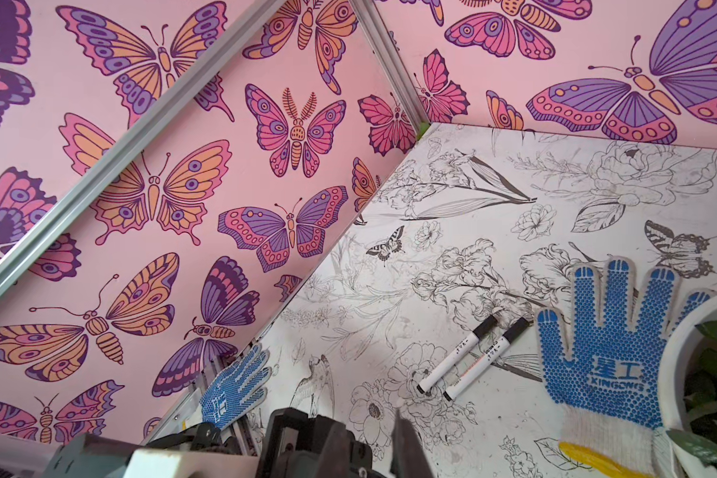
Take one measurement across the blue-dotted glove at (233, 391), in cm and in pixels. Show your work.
True span ≈ 16.3 cm
Opposite edges: (202, 417), (266, 366)
Apparent span = sqrt((266 - 202)^2 + (417 - 366)^2) = 82 px
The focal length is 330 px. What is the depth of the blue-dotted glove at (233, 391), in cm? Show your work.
Depth = focal length * true span / apparent span = 330 * 16.3 / 82 = 65.6 cm
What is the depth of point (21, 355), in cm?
55.3
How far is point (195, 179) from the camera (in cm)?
61.0
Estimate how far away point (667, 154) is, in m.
0.435
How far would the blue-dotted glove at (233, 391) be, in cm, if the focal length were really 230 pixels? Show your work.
Depth = focal length * true span / apparent span = 230 * 16.3 / 82 = 45.7 cm
